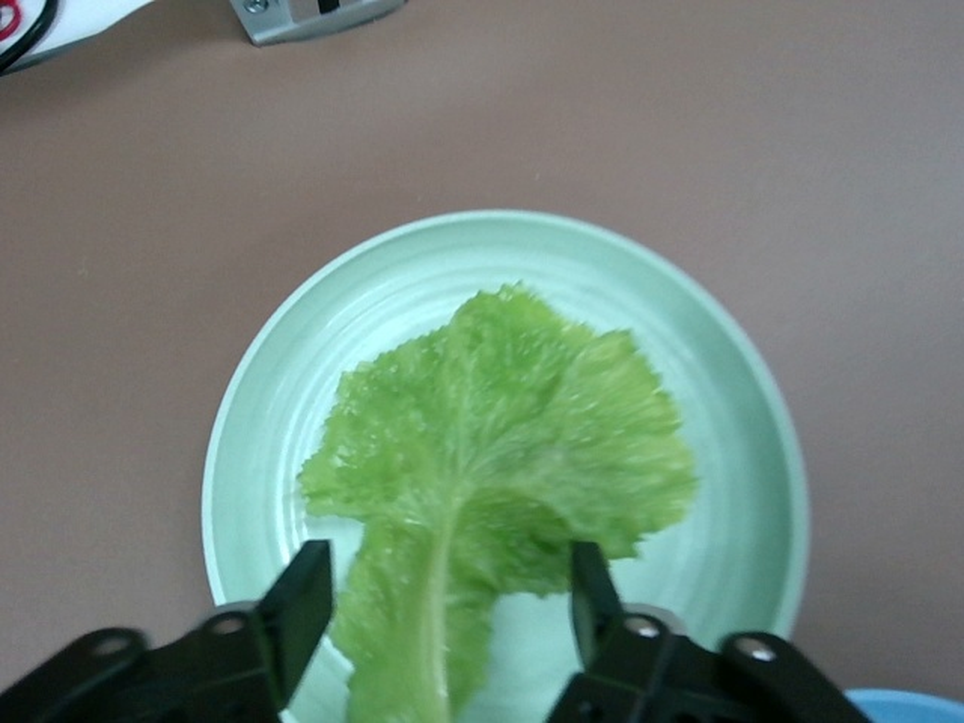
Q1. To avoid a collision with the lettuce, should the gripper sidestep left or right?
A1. left

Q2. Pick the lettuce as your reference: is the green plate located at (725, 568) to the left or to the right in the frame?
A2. right

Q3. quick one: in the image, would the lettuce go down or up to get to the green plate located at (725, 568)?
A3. down

